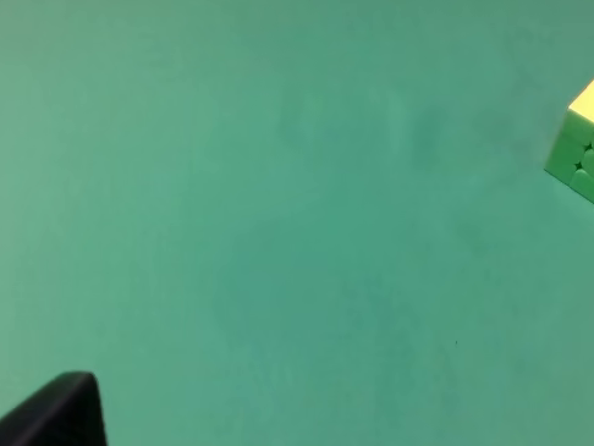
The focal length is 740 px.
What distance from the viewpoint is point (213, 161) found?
454mm

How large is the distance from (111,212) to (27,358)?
9.5 cm

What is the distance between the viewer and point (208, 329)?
400mm

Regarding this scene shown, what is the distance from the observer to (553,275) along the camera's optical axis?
394 millimetres

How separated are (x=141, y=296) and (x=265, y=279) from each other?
2.72 inches

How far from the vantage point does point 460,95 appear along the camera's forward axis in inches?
18.10

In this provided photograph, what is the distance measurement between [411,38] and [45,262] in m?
0.266

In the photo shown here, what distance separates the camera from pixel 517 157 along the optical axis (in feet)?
1.421

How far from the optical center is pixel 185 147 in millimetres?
462

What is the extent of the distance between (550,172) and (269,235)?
166mm

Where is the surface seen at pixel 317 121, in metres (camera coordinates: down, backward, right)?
(-0.063, -0.461, 0.013)

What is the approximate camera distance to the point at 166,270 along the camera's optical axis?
1.379 feet

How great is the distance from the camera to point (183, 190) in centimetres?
44.7

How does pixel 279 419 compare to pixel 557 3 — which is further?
pixel 557 3

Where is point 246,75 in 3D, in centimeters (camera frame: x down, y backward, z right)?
(-9.6, -48.7, -3.3)

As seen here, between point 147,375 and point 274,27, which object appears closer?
point 147,375

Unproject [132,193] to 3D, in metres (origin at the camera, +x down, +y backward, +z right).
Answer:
(-0.017, -0.449, -0.098)

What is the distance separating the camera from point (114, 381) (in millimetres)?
391

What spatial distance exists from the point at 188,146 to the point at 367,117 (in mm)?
112

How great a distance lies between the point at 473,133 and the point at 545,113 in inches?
1.81
